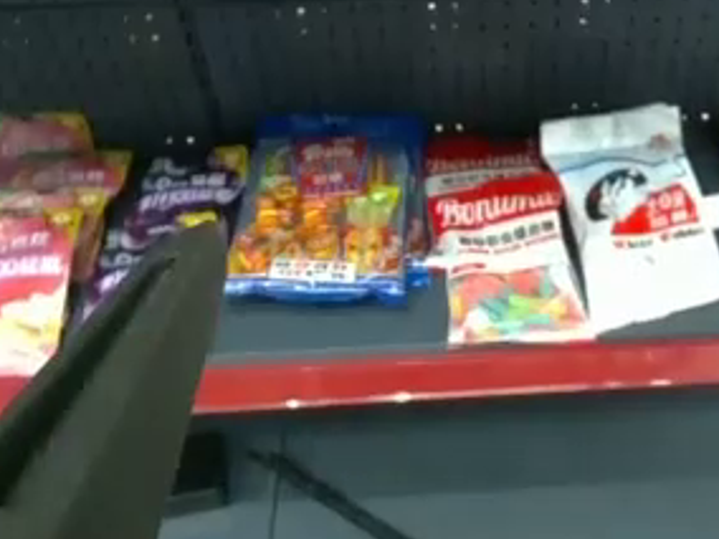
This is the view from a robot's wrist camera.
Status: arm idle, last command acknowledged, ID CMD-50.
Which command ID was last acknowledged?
CMD-50
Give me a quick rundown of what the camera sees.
A store-style shelf holds a row of packaged snacks or sweets in front of a dark pegboard back. The packs come in several colours, including pink, purple, blue, red and white. A dark gripper finger blocks part of the view at the lower left.
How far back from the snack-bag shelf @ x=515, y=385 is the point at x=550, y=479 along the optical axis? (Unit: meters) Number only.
0.337
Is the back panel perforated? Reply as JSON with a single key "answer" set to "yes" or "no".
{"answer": "yes"}
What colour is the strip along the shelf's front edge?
The strip along the front edge is red.
